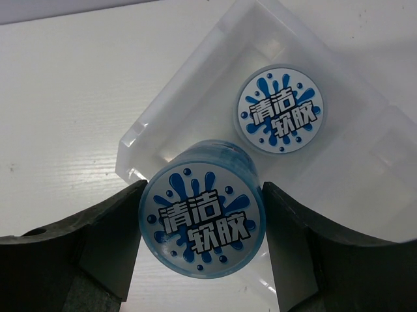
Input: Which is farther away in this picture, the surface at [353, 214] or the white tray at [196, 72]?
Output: The surface at [353, 214].
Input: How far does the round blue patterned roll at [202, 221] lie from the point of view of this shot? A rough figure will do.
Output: 5 inches.
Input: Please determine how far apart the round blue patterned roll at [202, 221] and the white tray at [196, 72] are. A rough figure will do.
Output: 4 inches.
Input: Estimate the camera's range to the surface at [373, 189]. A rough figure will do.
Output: 10 inches.
